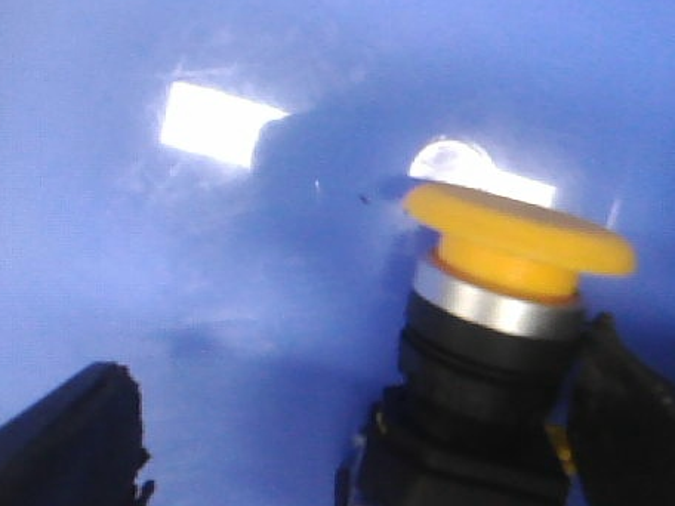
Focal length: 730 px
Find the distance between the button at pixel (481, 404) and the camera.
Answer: 11.3 cm.
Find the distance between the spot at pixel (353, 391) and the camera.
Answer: 13.7 cm.
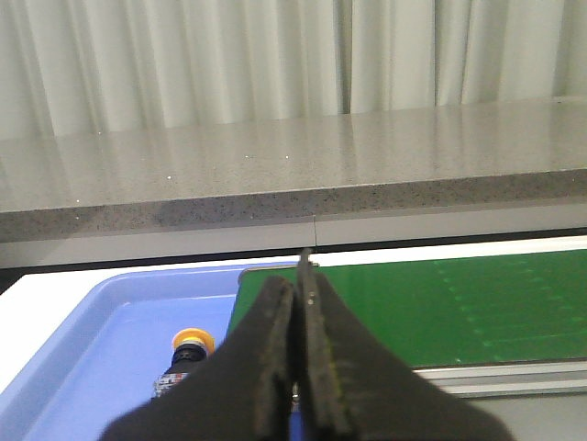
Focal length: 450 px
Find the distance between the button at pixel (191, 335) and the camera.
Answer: 40.7 cm.
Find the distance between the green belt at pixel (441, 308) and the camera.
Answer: 35.8 cm.
